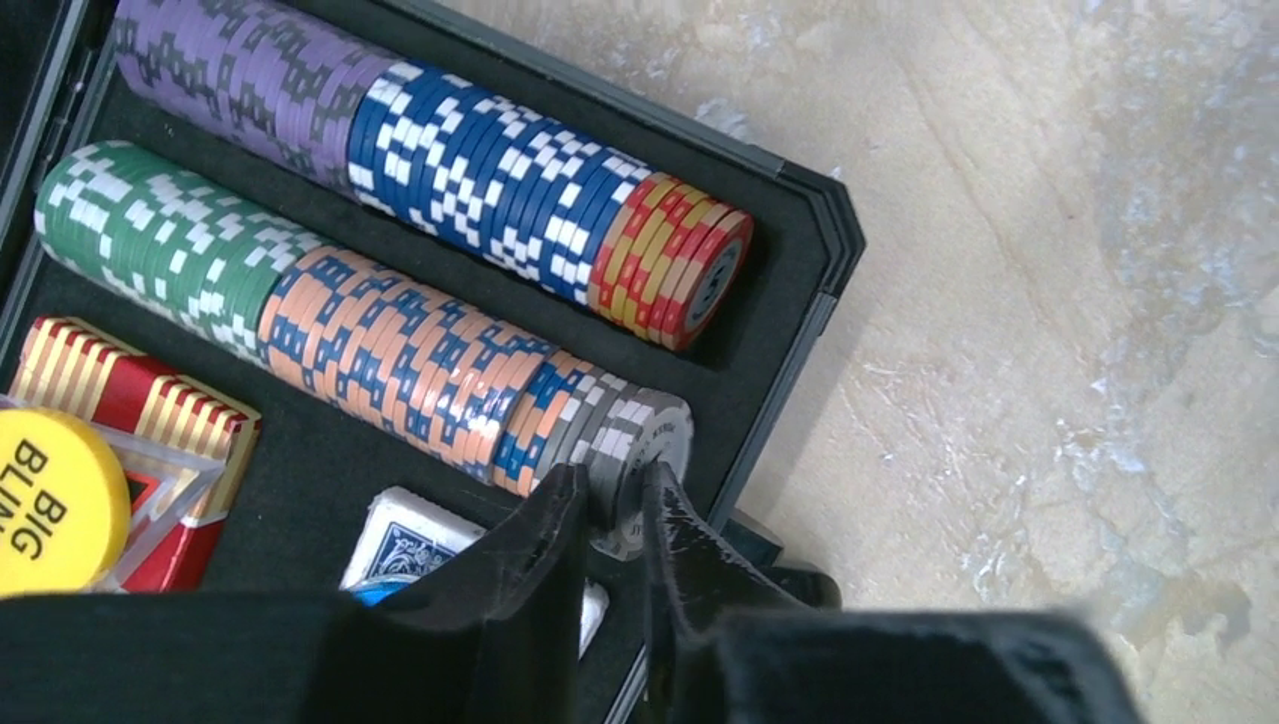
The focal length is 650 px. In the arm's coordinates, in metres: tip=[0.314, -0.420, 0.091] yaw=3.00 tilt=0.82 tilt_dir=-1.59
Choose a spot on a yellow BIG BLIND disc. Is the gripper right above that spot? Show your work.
Yellow BIG BLIND disc: pixel (64, 489)
Spot straight below the gripper: (618, 473)
Offset right in the image ≈ -0.135 m
Offset up in the image ≈ -0.006 m
Image right, in the arm's axes = (cos(yaw), sin(yaw)) = (cos(3.00), sin(3.00)) = (-0.990, 0.141)
Image up, in the arm's axes = (-sin(yaw), cos(yaw)) = (-0.141, -0.990)
Move = offset right * image right + offset up * image up = -0.135 * (-0.990, 0.141) + (-0.006) * (-0.141, -0.990) = (0.134, -0.013) m
Target = tip + move = (0.314, -0.420) + (0.134, -0.013) = (0.448, -0.433) m
Distance to move = sqrt(0.134^2 + (-0.013)^2) = 0.135 m
Lined up (within 0.02 m)? 0.135 >= 0.02, so no
